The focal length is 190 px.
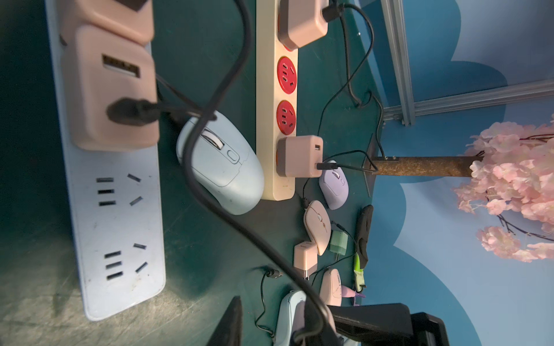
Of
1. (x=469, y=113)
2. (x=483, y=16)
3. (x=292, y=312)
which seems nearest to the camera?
(x=292, y=312)

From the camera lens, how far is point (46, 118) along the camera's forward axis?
109 mm

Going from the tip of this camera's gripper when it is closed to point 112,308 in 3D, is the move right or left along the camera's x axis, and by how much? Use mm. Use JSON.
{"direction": "left", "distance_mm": 98}

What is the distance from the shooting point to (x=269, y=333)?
283 millimetres

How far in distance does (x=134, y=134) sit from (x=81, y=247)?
72 millimetres

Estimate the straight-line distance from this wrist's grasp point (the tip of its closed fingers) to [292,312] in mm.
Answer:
228

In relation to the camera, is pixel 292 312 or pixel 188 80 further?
pixel 292 312

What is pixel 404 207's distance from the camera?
0.672 meters

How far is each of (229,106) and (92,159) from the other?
0.126 metres

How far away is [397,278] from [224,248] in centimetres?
68.4

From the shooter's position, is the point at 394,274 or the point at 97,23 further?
the point at 394,274

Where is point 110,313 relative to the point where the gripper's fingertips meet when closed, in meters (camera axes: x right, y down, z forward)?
(-0.099, 0.020, 0.022)

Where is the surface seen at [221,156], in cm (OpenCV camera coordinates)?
(-4.4, -2.4, 16.2)

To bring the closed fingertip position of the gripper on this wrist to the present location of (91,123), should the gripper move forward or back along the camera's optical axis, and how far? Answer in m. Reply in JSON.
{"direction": "back", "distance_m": 0.023}

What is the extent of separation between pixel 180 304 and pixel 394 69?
650 millimetres

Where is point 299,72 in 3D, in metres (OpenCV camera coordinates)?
(0.040, -0.163, 0.290)

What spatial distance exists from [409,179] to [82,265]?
82.0 cm

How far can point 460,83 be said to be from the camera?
0.578m

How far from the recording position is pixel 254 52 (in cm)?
21.8

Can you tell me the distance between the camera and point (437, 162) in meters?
0.508

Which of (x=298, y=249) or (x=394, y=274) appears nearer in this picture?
(x=298, y=249)

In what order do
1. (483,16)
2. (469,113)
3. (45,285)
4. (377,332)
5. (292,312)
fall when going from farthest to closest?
(469,113)
(483,16)
(292,312)
(377,332)
(45,285)

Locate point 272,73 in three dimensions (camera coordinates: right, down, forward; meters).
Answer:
(-0.001, -0.116, 0.209)

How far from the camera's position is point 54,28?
0.091 meters

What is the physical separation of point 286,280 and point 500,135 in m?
0.511

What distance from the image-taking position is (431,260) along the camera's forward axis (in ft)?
2.001

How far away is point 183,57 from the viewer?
162 millimetres
